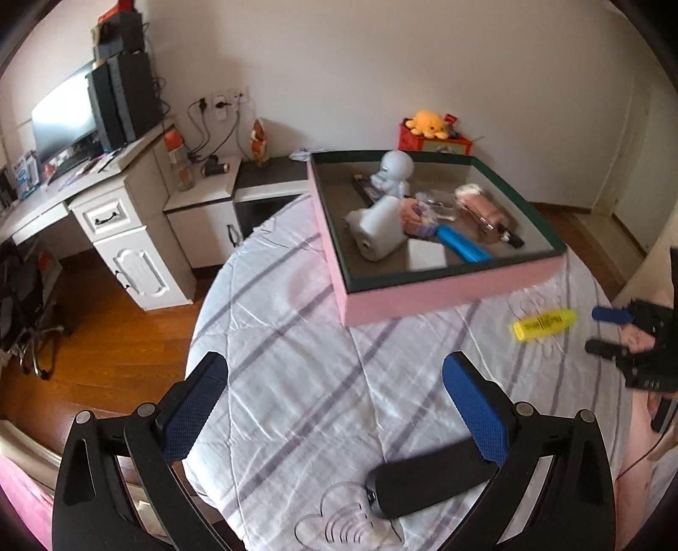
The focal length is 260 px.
For this image, is the blue highlighter at x=464, y=248 less than 100 millimeters away from the camera?
A: Yes
B: No

B

Distance of the pink box at x=449, y=292 from the lens?
A: 215 millimeters
B: 152 millimeters

A

Compute the depth of the white figurine at x=394, y=169 in camera coordinates.
A: 305 millimeters
B: 477 millimeters
C: 125 millimeters
D: 195 millimeters

A

Find the distance between the white charger at x=426, y=256 and the camera.
A: 245 millimeters
B: 124 millimeters

A

